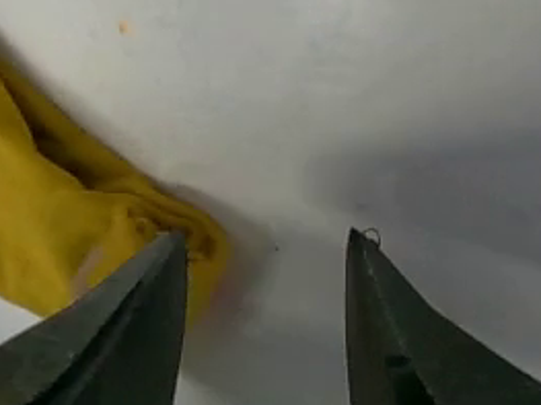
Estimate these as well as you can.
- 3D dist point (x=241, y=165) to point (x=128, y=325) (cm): 7.4
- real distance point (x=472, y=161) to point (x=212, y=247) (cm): 7.7
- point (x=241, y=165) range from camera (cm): 17.1
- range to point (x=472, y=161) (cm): 13.4
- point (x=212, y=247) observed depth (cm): 19.2
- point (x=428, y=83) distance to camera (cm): 13.0
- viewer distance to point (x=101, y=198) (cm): 19.0
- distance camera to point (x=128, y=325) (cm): 10.2
